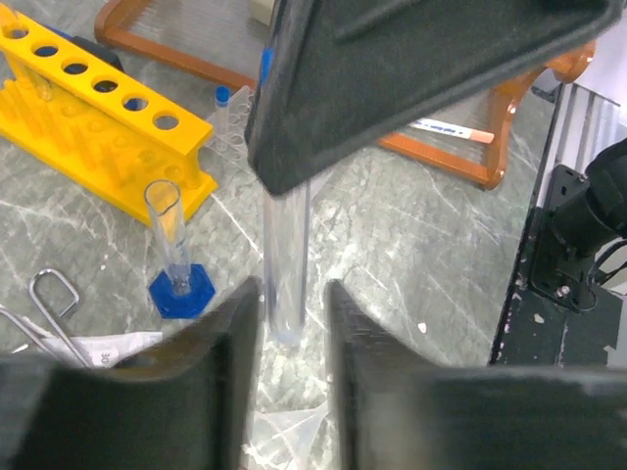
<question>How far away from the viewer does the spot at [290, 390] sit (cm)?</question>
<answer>Maybe 36.3 centimeters.</answer>
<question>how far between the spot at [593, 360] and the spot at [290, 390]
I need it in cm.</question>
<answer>~31.6 centimeters</answer>
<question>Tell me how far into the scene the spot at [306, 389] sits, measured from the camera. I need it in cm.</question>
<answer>I'd say 36.6 centimeters.</answer>
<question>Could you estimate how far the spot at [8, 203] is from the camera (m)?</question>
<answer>Roughly 0.386 meters.</answer>
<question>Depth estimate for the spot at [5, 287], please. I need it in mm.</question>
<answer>Around 352 millimeters.</answer>
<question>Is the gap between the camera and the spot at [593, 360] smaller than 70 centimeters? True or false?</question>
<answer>True</answer>
